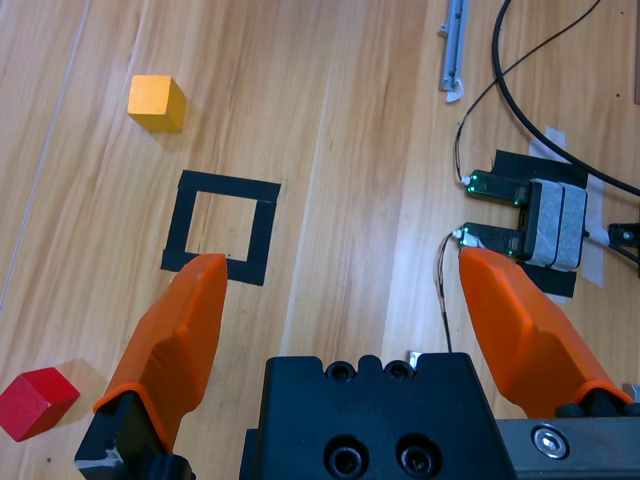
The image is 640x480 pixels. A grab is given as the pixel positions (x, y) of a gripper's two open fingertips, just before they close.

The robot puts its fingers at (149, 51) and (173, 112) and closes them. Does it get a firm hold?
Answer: No

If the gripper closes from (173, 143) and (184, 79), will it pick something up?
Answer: Yes

